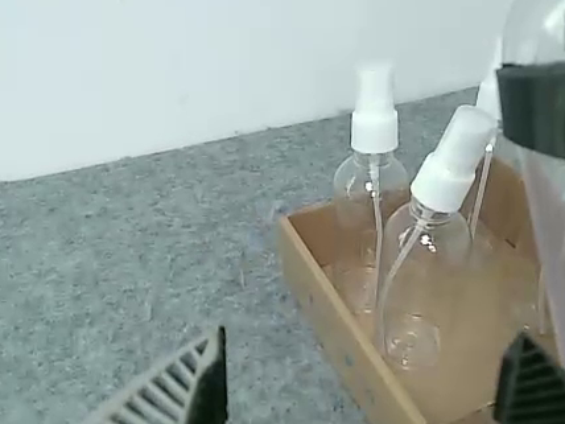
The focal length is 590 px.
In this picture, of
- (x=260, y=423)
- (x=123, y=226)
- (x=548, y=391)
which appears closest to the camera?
(x=548, y=391)

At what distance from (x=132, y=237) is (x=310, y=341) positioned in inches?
5.92

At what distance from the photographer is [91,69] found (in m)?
0.483

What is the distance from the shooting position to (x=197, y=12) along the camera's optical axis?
0.479 metres

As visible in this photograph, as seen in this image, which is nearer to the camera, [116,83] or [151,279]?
[151,279]

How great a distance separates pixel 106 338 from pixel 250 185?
0.171 meters

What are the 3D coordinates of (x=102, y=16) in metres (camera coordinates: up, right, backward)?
(0.147, -0.136, -0.461)

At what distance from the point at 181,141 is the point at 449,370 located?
12.97 inches

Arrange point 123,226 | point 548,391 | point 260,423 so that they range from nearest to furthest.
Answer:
point 548,391 → point 260,423 → point 123,226

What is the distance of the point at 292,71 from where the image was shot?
0.533 meters

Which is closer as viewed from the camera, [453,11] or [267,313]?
[267,313]

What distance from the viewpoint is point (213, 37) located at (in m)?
0.495

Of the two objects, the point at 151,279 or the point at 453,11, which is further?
the point at 453,11

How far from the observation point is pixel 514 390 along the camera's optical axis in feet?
0.337

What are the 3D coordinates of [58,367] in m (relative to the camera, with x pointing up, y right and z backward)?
(-0.080, -0.115, -0.304)

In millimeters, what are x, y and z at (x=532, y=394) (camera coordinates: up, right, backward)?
(-31, 43, -101)

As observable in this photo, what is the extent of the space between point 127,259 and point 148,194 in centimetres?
7.6

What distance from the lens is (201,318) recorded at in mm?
322

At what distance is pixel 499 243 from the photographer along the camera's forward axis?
0.380 meters

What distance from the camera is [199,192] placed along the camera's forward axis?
437 mm

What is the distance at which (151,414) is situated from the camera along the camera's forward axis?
0.095 m

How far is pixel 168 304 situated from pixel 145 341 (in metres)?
0.027

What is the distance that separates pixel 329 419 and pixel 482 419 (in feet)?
0.225
